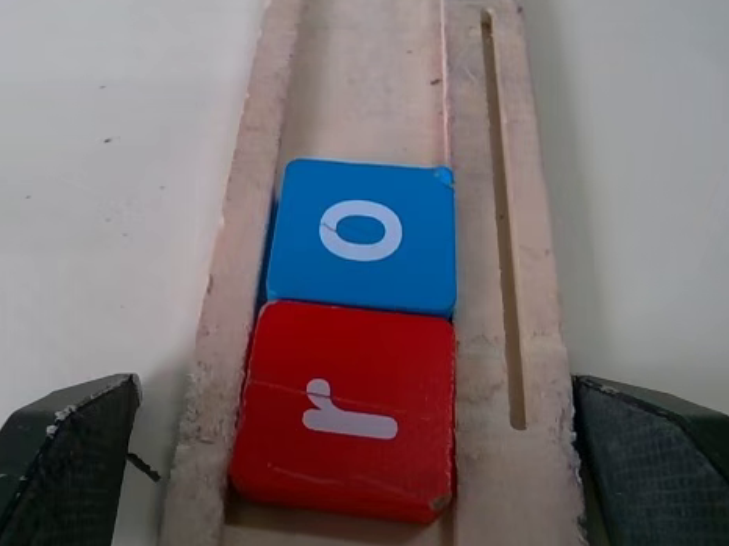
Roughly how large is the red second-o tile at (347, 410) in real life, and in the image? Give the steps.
True span: about 3.0 cm
Endpoints: (243, 398), (453, 423)
Span in pixels = sqrt((453 - 243)^2 + (423 - 398)^2) = 211 px
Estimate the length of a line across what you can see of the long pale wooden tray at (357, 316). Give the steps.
True span: about 6.0 cm
Endpoints: (202, 316), (559, 316)
Span in pixels = 559 - 202 = 357 px
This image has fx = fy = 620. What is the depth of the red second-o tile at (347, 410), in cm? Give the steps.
Depth = focal length * true span / span in pixels = 620 * 3.0 / 211 = 8.8 cm
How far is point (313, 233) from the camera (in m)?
0.106
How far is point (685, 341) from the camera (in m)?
0.109
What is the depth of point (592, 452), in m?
0.093
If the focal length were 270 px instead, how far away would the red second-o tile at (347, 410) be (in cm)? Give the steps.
Depth = focal length * true span / span in pixels = 270 * 3.0 / 211 = 3.8 cm
